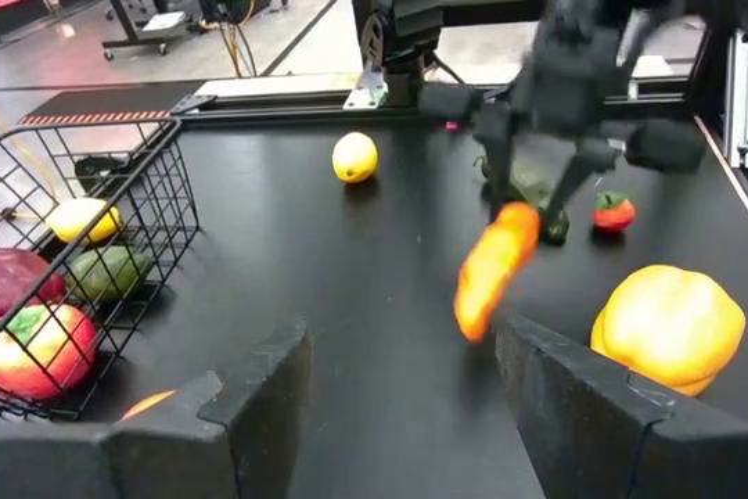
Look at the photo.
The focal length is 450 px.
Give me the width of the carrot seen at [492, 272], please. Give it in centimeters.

Approximately 3.1 centimeters.

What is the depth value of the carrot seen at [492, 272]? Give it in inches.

Close to 11.2 inches.

